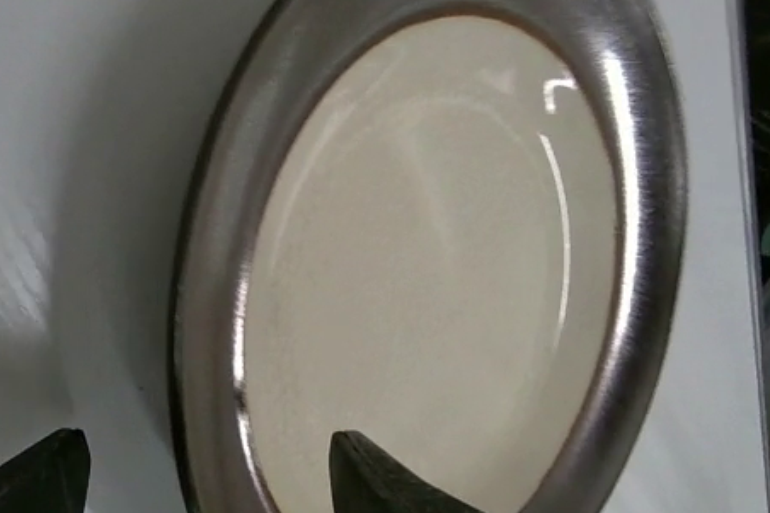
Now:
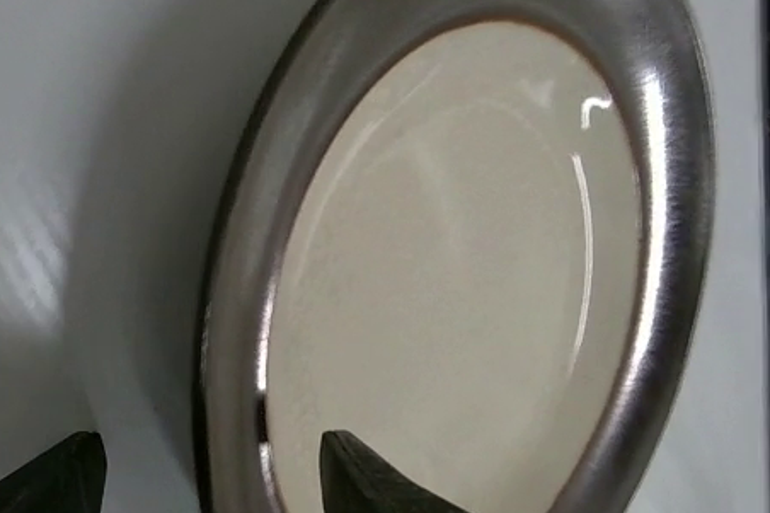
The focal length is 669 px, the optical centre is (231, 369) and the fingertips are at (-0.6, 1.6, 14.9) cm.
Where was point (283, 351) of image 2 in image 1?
[260, 331]
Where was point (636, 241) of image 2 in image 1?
[612, 229]
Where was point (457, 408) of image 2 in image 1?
[437, 393]
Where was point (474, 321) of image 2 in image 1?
[451, 309]
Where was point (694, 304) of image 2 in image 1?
[673, 291]
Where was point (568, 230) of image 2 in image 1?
[544, 217]
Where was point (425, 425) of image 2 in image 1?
[407, 407]
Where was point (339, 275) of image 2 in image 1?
[315, 259]
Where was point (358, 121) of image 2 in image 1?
[325, 111]
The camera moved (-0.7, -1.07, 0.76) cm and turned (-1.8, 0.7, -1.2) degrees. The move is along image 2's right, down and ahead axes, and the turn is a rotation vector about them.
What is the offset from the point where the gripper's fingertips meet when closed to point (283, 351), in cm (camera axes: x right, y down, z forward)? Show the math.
In image 1: (260, 331)
Lens distortion: small
With the camera's turn undone = (260, 331) rotated by (1.8, -0.7, 1.2) degrees = (253, 310)
Parallax in y = 310 - 351 = -41 px
Pixels from centre = 310 - 369 = -59 px
Depth = (focal length * move down - pixels from centre * move ahead) / parallax = (669 * (-1.07) - (-59) * 0.76) / (-41) = (-715.83 - (-44.84)) / (-41) = -670.99 / (-41) = 16.4 cm
Right of the camera = (x - centre x) * depth / focal length = (283 - 231) * 16.4 / 669 = 1.3 cm
Down from the camera = (y - centre y) * depth / focal length = (351 - 369) * 16.4 / 669 = -0.4 cm
Offset = (right, down, depth) - fingertips = (1.3, -0.4, 16.4) - (-0.6, 1.6, 14.9) = (1.9, -2.0, 1.5) cm
Between the fingers? no
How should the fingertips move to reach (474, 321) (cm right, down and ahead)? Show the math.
In image 1: (451, 309)
Lens distortion: small
With the camera's turn undone = (451, 309) rotated by (1.8, -0.7, 1.2) degrees = (444, 293)
Parallax in x = 444 - 474 = -30 px
Pixels from centre = 444 - 231 = 213 px
Depth = (focal length * move right - pixels from centre * move ahead) / parallax = (669 * (-0.7) - 213 * 0.76) / (-30) = (-468.3 - 161.88) / (-30) = -630.18 / (-30) = 21.0 cm
Right of the camera = (x - centre x) * depth / focal length = (474 - 231) * 21.0 / 669 = 7.6 cm
Down from the camera = (y - centre y) * depth / focal length = (321 - 369) * 21.0 / 669 = -1.5 cm
Offset = (right, down, depth) - fingertips = (7.6, -1.5, 21.0) - (-0.6, 1.6, 14.9) = (8.2, -3.1, 6.1) cm
Between the fingers? no
